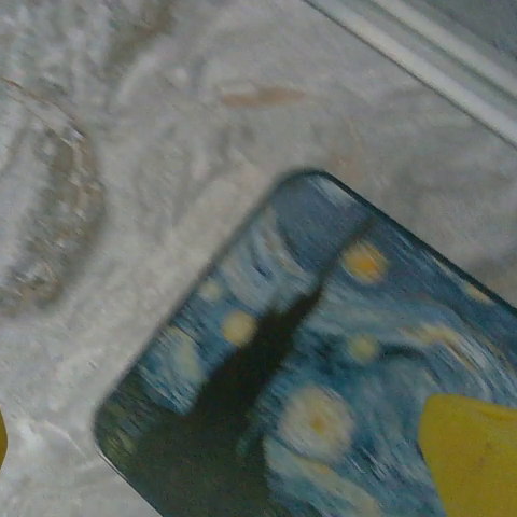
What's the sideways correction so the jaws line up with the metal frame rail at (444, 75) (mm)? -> right: 115
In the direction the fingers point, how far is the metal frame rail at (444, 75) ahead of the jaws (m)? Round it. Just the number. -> 0.16
